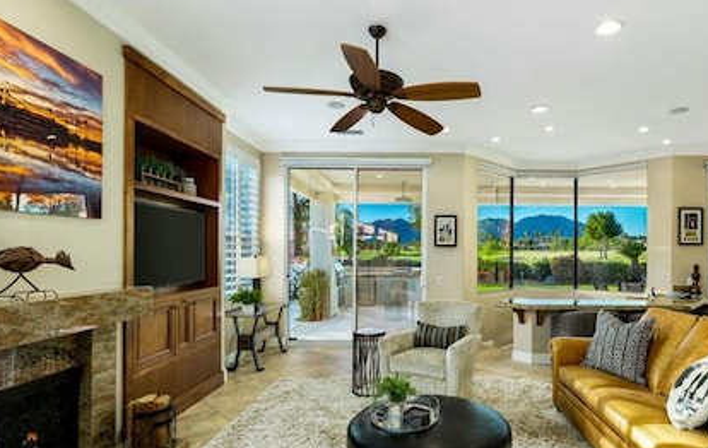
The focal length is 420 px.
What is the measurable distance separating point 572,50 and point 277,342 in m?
5.16

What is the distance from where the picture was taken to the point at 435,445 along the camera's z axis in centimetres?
194

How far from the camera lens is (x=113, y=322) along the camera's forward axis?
2926 mm

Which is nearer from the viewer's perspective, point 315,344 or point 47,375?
point 47,375

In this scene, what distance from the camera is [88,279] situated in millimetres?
3073

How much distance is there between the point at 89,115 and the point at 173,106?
1013 millimetres

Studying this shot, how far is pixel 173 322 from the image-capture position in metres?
3.93

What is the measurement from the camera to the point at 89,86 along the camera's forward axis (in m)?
3.14

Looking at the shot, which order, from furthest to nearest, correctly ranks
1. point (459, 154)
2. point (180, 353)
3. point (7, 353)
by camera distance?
1. point (459, 154)
2. point (180, 353)
3. point (7, 353)

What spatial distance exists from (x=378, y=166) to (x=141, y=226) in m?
3.41

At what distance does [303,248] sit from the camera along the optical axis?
6.62 metres

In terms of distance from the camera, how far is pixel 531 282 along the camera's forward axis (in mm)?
6723

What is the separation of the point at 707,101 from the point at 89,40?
17.5ft

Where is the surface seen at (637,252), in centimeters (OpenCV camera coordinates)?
(455, 44, 606)

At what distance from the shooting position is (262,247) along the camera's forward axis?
6445 millimetres

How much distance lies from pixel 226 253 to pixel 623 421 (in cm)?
459

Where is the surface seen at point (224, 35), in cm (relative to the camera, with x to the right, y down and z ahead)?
(-88, -136, 348)

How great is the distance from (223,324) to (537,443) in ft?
11.2

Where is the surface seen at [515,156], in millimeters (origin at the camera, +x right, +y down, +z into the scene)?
(2681, -1088, 6663)

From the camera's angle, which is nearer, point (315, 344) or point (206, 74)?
point (206, 74)

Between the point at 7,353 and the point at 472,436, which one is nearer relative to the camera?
the point at 472,436

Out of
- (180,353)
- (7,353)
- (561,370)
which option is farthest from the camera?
(180,353)

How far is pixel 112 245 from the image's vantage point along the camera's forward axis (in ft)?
10.8
